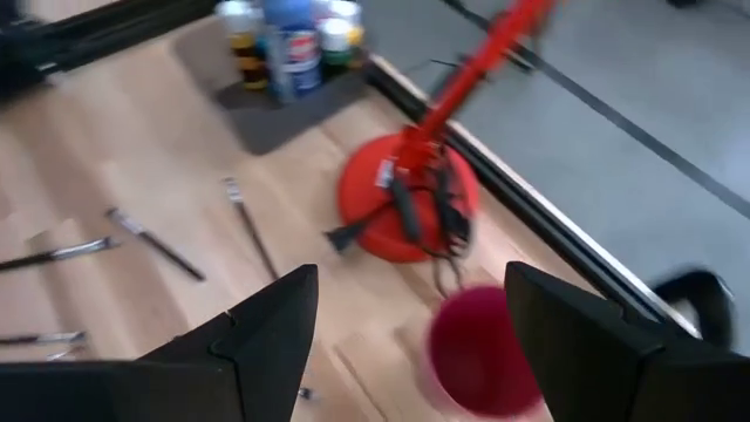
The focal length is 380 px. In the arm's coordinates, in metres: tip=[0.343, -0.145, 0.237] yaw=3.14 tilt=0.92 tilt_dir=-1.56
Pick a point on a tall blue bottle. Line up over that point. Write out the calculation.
Tall blue bottle: pixel (293, 50)
Spot straight below the gripper: (401, 389)
Error right in the picture: about -0.103 m
Error up in the picture: about 0.297 m
Picture right, in the arm's axes = (cos(yaw), sin(yaw)) = (cos(3.14), sin(3.14)) = (-1.000, 0.002)
Picture up, in the arm's axes = (-sin(yaw), cos(yaw)) = (-0.002, -1.000)
Move = error right * picture right + error up * picture up = -0.103 * (-1.000, 0.002) + 0.297 * (-0.002, -1.000) = (0.102, -0.297) m
Target = tip + move = (0.343, -0.145) + (0.102, -0.297) = (0.445, -0.442) m
Length of the move = sqrt(0.102^2 + (-0.297)^2) = 0.314 m
Lined up before the move (within 0.02 m)? 0.314 >= 0.02, so no
